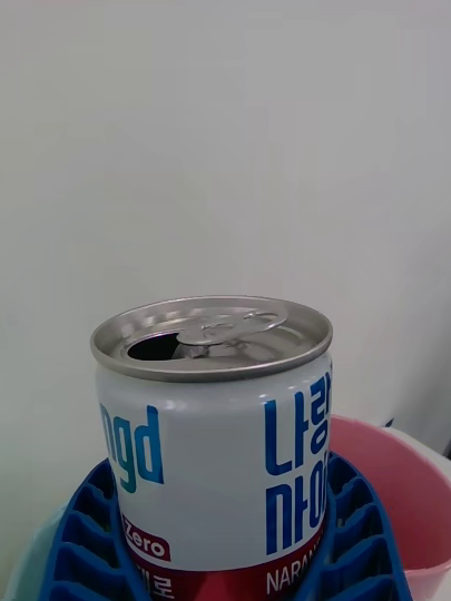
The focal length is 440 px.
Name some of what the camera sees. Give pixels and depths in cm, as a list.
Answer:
- can (213,470): 8.2 cm

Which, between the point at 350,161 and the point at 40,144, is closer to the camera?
the point at 40,144

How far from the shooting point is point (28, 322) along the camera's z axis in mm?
280

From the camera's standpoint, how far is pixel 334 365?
57.2 cm

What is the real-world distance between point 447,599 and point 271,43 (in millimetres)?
599

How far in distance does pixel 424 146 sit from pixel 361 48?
17.6cm

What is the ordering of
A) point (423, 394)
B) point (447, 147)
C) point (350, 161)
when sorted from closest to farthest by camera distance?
1. point (350, 161)
2. point (447, 147)
3. point (423, 394)

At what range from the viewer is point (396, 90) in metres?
0.44

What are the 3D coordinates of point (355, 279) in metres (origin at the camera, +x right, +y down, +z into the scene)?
(0.156, -0.025, 0.526)

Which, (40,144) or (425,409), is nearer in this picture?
(40,144)

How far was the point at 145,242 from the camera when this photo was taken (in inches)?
12.43

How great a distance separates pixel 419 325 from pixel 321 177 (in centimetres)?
40.1

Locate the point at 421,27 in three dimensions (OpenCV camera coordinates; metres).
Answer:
(0.190, -0.265, 0.429)

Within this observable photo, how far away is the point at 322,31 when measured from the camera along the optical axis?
35.2 centimetres

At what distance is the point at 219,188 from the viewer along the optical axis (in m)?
0.34

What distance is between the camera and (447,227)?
2.087 ft

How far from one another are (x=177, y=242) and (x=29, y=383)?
0.14 m

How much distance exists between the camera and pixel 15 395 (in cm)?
29.1
